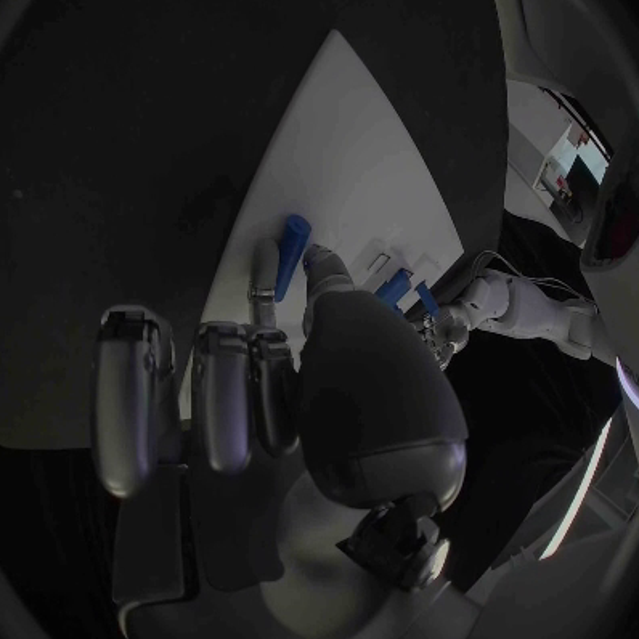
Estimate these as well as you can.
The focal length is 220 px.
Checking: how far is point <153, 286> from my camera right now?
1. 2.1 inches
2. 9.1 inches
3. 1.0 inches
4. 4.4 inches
4

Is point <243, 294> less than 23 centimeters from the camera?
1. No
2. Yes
2

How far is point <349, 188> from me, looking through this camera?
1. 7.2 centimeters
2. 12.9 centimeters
2

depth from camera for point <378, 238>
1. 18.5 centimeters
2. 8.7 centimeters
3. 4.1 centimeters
1

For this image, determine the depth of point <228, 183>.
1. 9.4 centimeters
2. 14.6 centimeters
1

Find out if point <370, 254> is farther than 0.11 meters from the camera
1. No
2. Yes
2

